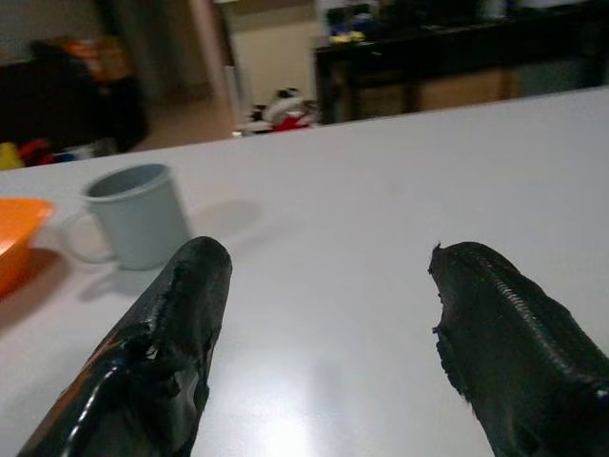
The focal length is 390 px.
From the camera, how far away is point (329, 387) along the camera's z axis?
0.23 meters

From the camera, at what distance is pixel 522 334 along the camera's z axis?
0.07 meters

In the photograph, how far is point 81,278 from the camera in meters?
0.37

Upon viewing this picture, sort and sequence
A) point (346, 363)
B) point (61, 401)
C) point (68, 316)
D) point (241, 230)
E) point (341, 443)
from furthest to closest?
1. point (241, 230)
2. point (68, 316)
3. point (346, 363)
4. point (341, 443)
5. point (61, 401)

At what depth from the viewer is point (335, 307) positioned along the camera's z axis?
0.937 feet

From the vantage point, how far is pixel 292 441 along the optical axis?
207 mm

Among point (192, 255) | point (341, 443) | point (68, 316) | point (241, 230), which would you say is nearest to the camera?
point (192, 255)

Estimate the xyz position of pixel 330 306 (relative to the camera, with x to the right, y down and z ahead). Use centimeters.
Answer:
(2.0, 5.9, 28.7)

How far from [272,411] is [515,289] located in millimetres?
188

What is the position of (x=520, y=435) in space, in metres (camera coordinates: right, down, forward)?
(0.037, 0.036, 0.066)

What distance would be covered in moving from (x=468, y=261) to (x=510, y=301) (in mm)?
16

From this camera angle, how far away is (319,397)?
22.6 centimetres

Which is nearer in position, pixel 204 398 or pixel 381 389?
pixel 204 398

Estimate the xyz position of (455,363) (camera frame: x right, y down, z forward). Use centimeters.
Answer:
(3.5, 3.2, 8.9)

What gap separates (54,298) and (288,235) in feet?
0.73

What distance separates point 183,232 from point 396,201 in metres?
0.22

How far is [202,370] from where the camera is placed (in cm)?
7.5

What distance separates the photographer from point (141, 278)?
0.36m

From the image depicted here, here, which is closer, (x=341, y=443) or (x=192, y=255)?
(x=192, y=255)

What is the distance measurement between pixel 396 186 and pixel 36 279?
0.39 meters

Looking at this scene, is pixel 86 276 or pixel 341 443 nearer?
pixel 341 443

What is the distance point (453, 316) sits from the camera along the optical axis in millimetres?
90

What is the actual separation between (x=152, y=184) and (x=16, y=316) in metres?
0.17
